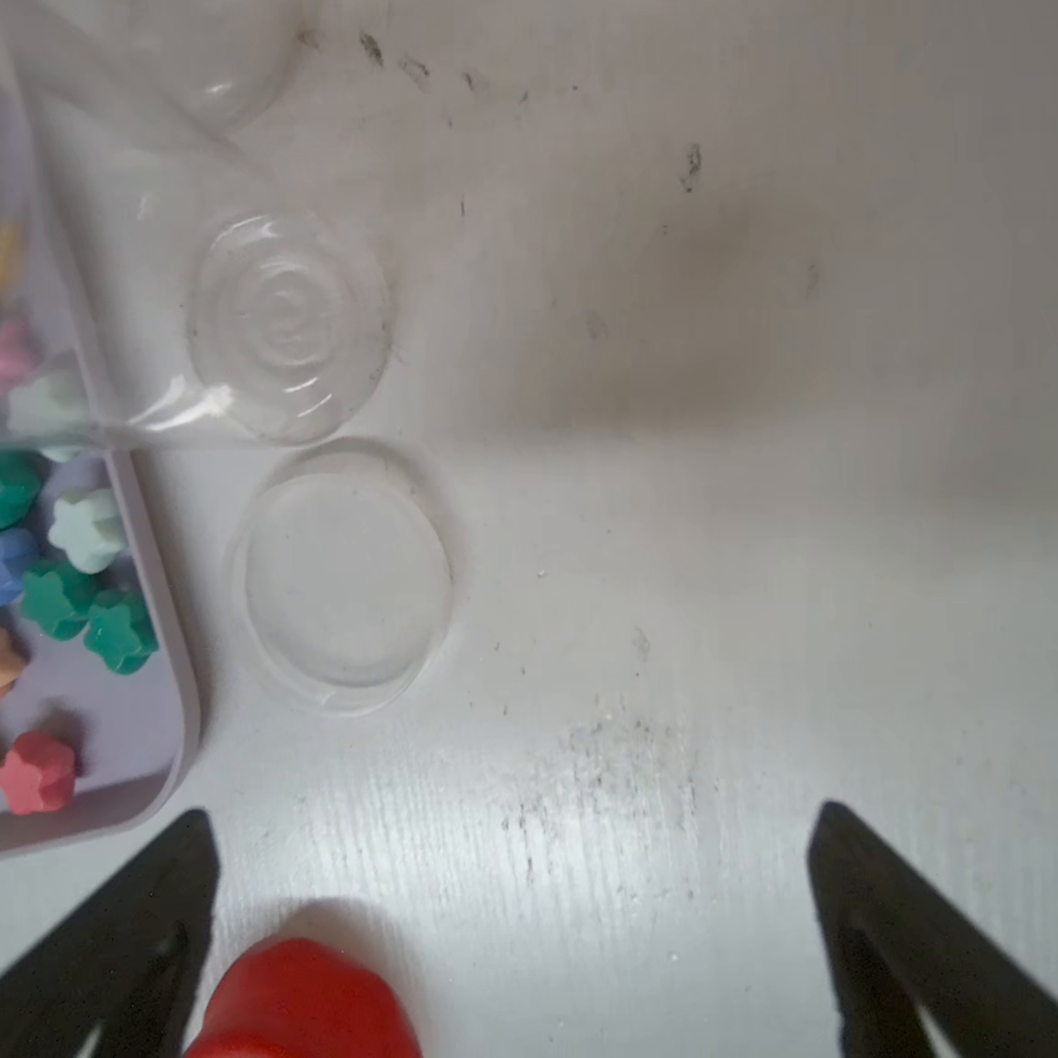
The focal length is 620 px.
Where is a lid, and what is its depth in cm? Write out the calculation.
Location: (339, 570)
Edge pixels: (304, 465), (378, 707)
Span in pixels = sqrt((378 - 304)^2 + (707 - 465)^2) = 253 px
Actual span ≈ 7.1 cm
Depth = focal length * actual span / span in pixels = 620 * 7.1 / 253 = 17.4 cm
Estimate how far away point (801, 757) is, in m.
0.16
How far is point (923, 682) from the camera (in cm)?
15.4
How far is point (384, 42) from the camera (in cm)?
17.1
